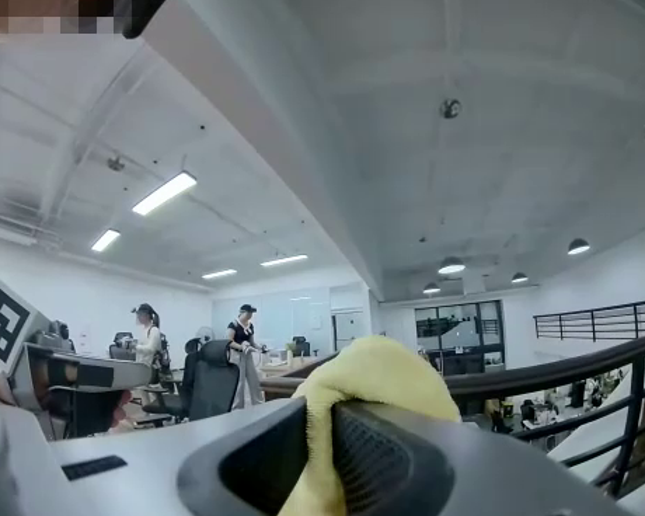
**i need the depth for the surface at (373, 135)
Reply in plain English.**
Close to 2.6 metres.

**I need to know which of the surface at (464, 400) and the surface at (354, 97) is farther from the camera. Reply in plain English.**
The surface at (354, 97) is more distant.

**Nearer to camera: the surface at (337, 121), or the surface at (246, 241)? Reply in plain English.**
The surface at (337, 121) is nearer the lens.

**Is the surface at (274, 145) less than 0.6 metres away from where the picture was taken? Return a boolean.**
false

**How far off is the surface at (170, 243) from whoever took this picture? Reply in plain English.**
It's roughly 5.1 metres from the lens.

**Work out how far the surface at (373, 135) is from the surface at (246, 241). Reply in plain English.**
Roughly 4.1 metres.

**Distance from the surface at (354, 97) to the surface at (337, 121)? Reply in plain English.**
Straight line: 0.4 metres.

